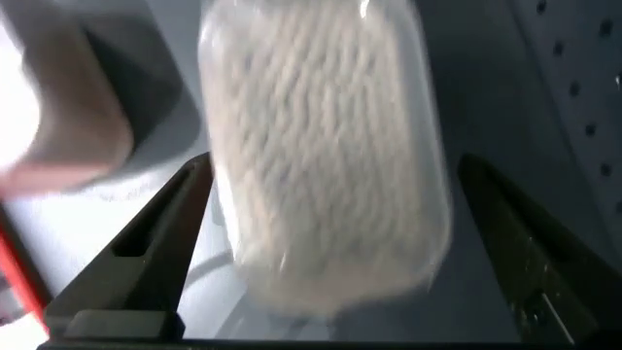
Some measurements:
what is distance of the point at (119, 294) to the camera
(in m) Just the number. 0.070
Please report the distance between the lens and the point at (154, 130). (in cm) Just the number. 15.6
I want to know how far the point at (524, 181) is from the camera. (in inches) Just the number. 7.6
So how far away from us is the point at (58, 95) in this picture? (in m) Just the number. 0.092
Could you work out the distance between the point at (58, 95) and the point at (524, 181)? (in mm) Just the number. 229
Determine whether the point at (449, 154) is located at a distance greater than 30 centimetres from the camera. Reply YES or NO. NO
